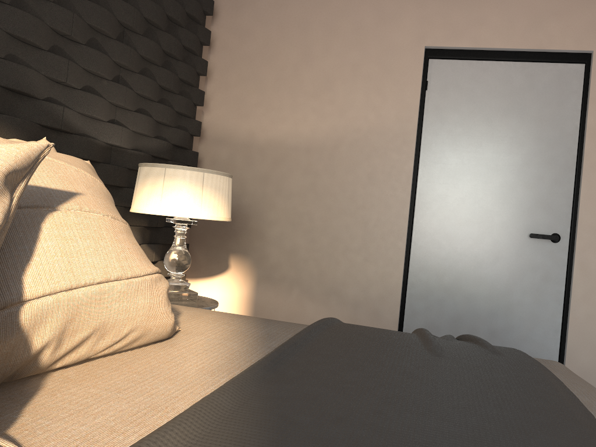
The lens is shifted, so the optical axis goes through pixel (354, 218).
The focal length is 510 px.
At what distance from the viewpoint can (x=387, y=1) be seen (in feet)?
10.8

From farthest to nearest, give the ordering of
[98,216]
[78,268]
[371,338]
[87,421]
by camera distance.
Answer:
1. [371,338]
2. [98,216]
3. [78,268]
4. [87,421]

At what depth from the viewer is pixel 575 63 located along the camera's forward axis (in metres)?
3.10

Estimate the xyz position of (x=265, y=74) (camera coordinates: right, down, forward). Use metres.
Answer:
(-0.60, -0.96, 3.44)

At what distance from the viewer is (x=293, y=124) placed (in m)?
3.39

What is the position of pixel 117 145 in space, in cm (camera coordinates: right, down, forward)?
(-118, -36, 256)

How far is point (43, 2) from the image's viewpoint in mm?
2037

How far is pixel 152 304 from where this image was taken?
1.01 m

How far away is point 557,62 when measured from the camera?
3122 mm

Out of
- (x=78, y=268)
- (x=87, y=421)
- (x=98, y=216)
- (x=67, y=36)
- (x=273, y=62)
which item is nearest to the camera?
(x=87, y=421)

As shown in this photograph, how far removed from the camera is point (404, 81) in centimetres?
325

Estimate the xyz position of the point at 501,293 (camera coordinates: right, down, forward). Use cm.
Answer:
(90, 46, 314)

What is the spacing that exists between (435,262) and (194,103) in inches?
72.2

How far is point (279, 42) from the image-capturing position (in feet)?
11.2

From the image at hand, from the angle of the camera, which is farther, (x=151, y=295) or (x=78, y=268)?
(x=151, y=295)

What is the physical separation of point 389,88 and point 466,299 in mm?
1420

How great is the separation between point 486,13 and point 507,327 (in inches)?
76.6

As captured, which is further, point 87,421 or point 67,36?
point 67,36

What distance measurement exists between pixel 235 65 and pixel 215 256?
1.30 m

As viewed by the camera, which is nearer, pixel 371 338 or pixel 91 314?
pixel 91 314

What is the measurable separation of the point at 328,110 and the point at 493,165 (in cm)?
111

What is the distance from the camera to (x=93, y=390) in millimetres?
791

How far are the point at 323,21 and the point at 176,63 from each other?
0.99 m
